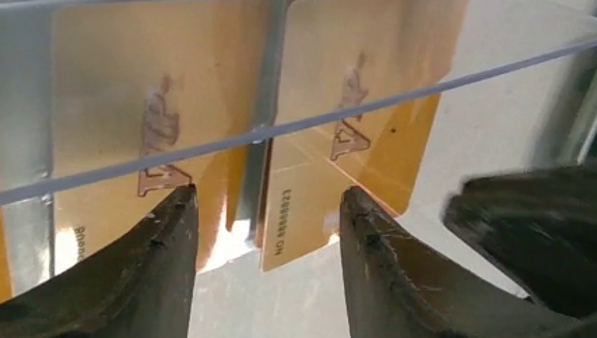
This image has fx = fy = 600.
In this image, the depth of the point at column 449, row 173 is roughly 26.1 cm.
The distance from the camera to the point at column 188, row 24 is 14.0 cm.
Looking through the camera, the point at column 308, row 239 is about 19.2 cm away.
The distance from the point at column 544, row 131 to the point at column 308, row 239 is 16.2 cm.
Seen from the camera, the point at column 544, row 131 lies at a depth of 29.7 cm.
